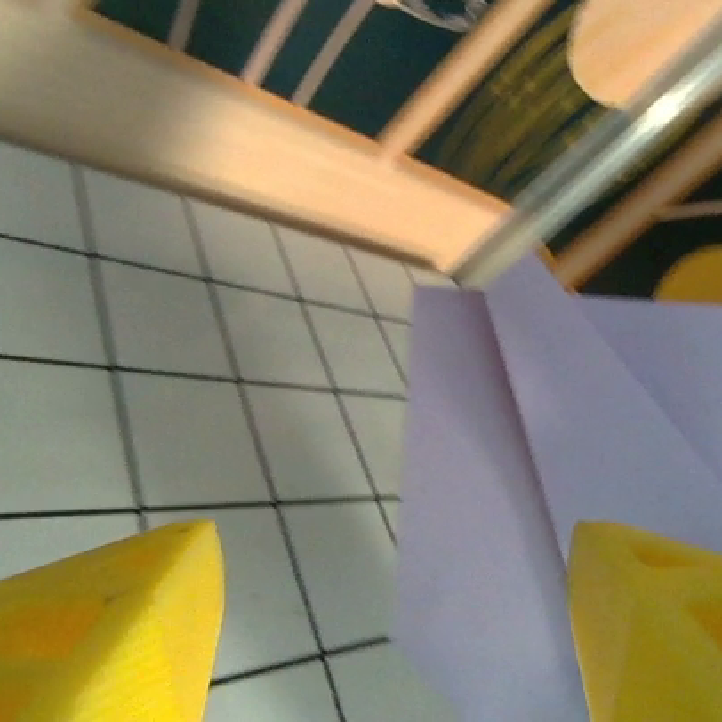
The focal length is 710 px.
On which side, left or right, of the fingers is the lavender paper plane at (537, 427)?
=> right
How far forward until the jaws are level with the lavender paper plane at (537, 427)? Give it in inches. Digits only.
=> 3
